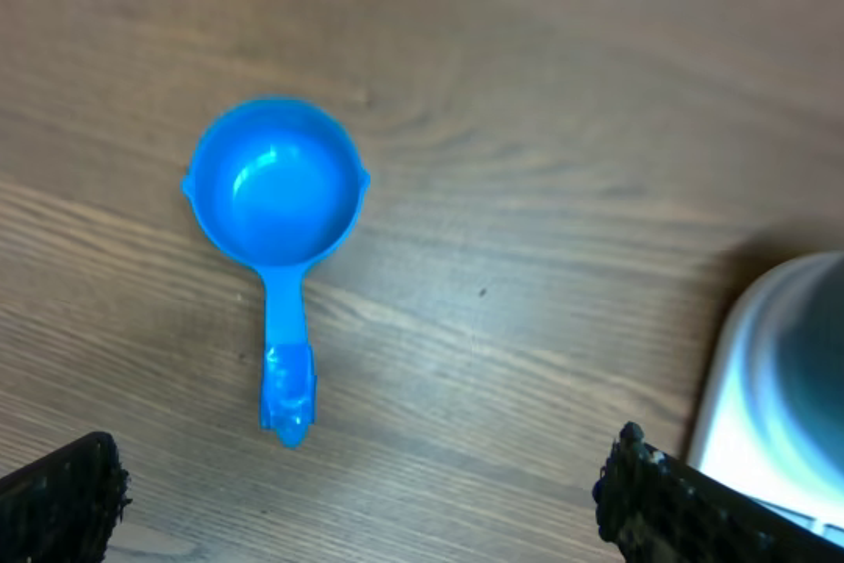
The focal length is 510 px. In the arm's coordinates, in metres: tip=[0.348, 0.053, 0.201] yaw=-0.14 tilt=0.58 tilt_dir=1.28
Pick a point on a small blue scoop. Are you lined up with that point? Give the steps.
Small blue scoop: at (274, 185)
Where the gripper would land: (335, 382)
Offset right in the image ~ -0.039 m
Offset up in the image ~ 0.115 m
Image right, in the arm's axes = (cos(yaw), sin(yaw)) = (cos(-0.14), sin(-0.14)) = (0.990, -0.140)
Image up, in the arm's axes = (-sin(yaw), cos(yaw)) = (0.140, 0.990)
Move = offset right * image right + offset up * image up = -0.039 * (0.990, -0.140) + 0.115 * (0.140, 0.990) = (-0.023, 0.119) m
Target = tip + move = (0.348, 0.053) + (-0.023, 0.119) = (0.325, 0.172) m
Length of the move = sqrt((-0.023)**2 + 0.119**2) = 0.121 m
Lined up (within 0.02 m)? 0.121 >= 0.02, so no
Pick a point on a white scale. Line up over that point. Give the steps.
White scale: at (754, 454)
Where the gripper would land: (335, 382)
Offset right in the image ~ 0.244 m
Offset up in the image ~ -0.039 m
Image right, in the arm's axes = (cos(yaw), sin(yaw)) = (cos(-0.14), sin(-0.14)) = (0.990, -0.140)
Image up, in the arm's axes = (-sin(yaw), cos(yaw)) = (0.140, 0.990)
Move = offset right * image right + offset up * image up = 0.244 * (0.990, -0.140) + (-0.039) * (0.140, 0.990) = (0.236, -0.073) m
Target = tip + move = (0.348, 0.053) + (0.236, -0.073) = (0.584, -0.020) m
Length of the move = sqrt(0.236**2 + (-0.073)**2) = 0.247 m
Lined up already (within 0.02 m)? 0.247 >= 0.02, so no
